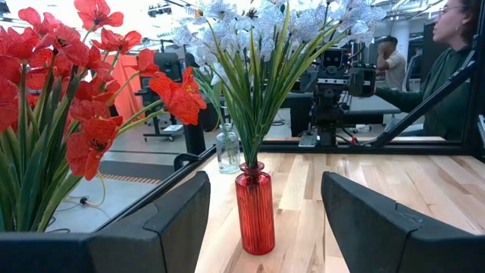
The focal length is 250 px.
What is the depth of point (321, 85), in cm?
58.3
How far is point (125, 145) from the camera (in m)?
4.083
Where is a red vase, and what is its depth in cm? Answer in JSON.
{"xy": [255, 210], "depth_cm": 35.2}
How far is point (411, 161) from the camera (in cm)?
61.9
